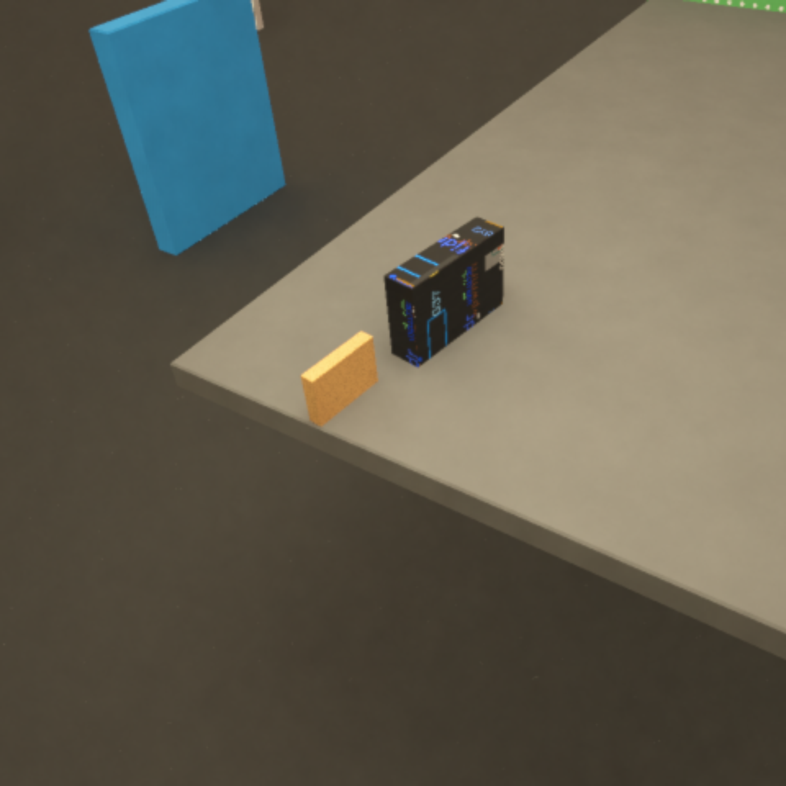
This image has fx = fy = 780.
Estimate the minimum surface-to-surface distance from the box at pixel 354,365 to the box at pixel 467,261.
3 centimetres
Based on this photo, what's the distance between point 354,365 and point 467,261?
14 centimetres
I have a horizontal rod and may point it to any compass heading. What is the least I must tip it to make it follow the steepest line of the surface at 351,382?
90 degrees
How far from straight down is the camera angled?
48 degrees
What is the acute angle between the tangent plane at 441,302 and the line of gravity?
0 degrees
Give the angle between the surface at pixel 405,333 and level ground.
90 degrees
